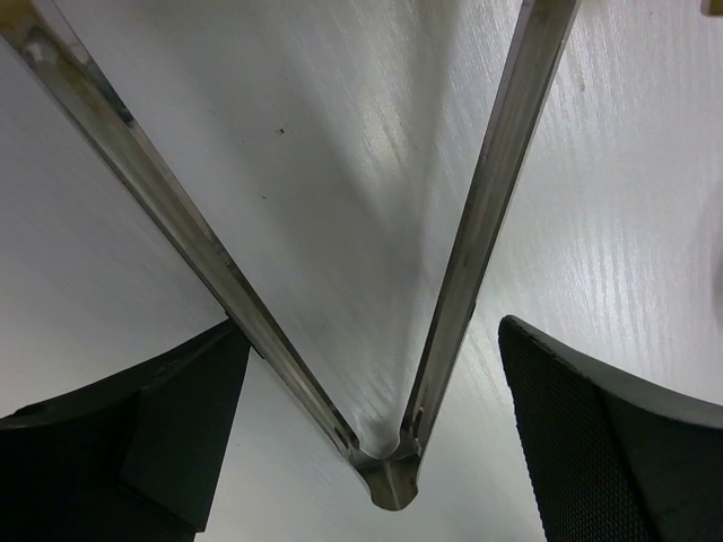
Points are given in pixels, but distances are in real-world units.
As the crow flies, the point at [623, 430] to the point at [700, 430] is 2 centimeters.
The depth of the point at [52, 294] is 13 centimeters.
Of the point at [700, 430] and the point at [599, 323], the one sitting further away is the point at [599, 323].
